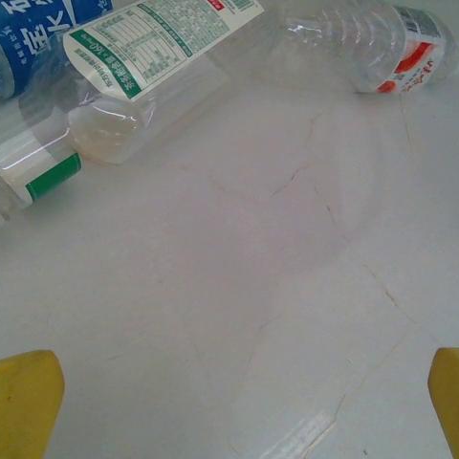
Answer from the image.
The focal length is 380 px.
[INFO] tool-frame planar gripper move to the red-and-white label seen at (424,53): Right 0.143 m / up 0.070 m.
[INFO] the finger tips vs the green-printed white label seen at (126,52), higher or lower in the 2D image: Lower.
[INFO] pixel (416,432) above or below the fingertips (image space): Below.
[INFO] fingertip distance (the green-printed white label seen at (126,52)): 0.149 m.
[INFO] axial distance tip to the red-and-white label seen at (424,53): 0.257 m.
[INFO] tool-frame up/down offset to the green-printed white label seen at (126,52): Up 0.071 m.
